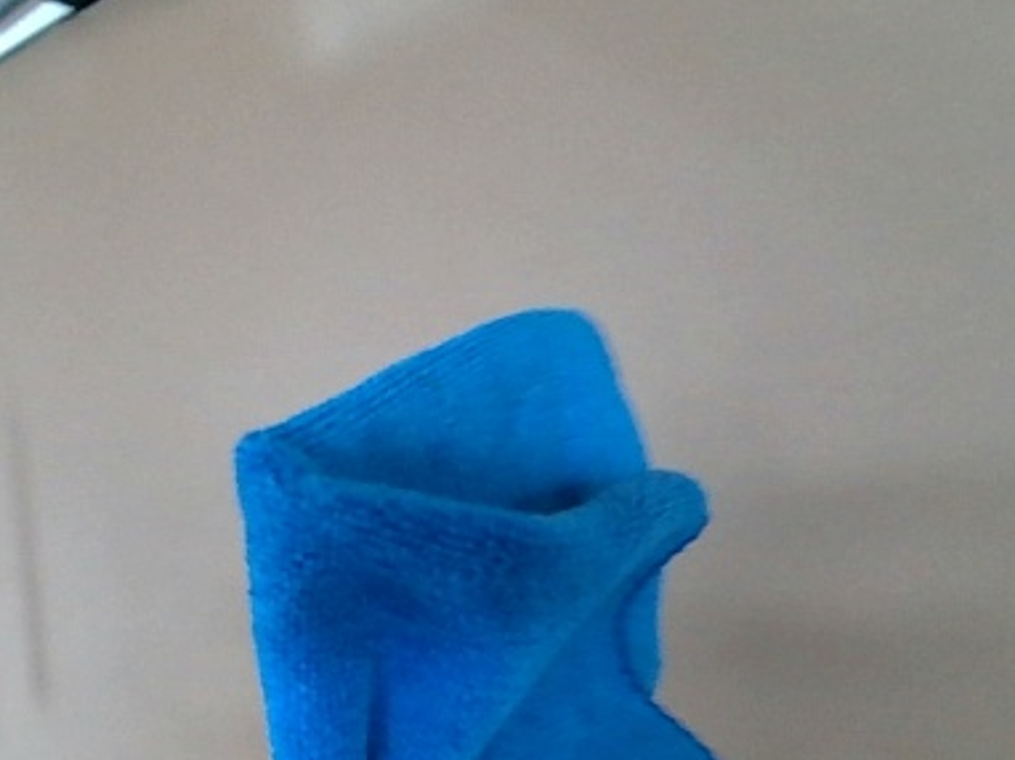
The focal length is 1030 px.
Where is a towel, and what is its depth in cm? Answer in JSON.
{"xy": [466, 527], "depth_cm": 13.7}
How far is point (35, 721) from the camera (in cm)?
91.6
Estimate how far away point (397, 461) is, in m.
0.140
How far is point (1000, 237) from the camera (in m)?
0.402
